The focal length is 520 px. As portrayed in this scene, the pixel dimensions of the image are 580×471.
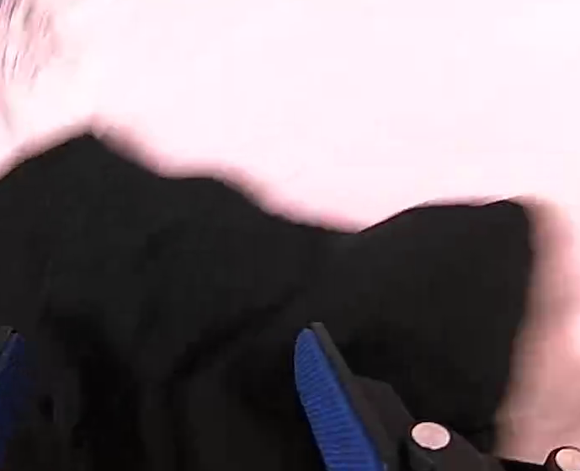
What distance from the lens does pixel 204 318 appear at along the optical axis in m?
0.210

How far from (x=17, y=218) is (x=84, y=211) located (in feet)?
0.241

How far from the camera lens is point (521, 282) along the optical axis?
16.2 centimetres

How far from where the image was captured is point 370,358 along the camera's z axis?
166 millimetres

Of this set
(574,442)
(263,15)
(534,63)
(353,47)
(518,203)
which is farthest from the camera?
(263,15)

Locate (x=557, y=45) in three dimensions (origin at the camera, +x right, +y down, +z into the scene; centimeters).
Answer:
(12.9, -8.2, 20.5)

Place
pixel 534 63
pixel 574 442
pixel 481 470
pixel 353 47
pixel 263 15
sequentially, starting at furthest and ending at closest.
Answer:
pixel 263 15, pixel 353 47, pixel 534 63, pixel 574 442, pixel 481 470

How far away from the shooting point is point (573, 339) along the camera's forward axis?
15.3cm

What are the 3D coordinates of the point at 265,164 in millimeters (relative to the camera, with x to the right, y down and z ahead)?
(-12, -36, 260)

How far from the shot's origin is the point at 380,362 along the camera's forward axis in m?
0.164

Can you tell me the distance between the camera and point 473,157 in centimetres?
20.5

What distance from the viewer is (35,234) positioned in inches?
11.79

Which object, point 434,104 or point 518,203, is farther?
point 434,104

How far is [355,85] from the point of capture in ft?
0.836

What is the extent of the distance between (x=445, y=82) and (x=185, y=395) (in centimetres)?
17.8

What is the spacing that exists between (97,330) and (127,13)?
306mm

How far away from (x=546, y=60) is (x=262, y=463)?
202 mm

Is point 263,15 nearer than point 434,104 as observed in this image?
No

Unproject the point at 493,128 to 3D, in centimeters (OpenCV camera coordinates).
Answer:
(8.8, -4.3, 20.6)

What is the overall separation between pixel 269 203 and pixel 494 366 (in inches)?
5.18

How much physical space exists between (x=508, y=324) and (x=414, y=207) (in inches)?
2.27

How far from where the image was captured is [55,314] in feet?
0.830

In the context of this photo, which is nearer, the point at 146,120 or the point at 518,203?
the point at 518,203
